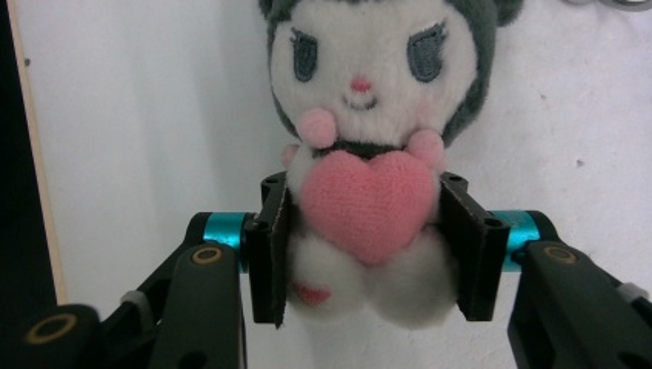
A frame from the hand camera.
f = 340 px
<question>If I drew a straight line from point column 96, row 294 to the pink heart at column 366, row 208, how long would it be? In m, please. Number only.</question>
<answer>0.122</answer>
<question>How far is the pink heart at column 366, row 208 from where the picture was taken? In m, please. Number only.</question>
<answer>0.070</answer>
<question>Next, the distance between point column 535, row 348 and point column 500, row 174. In m, please. Number only.</question>
<answer>0.069</answer>
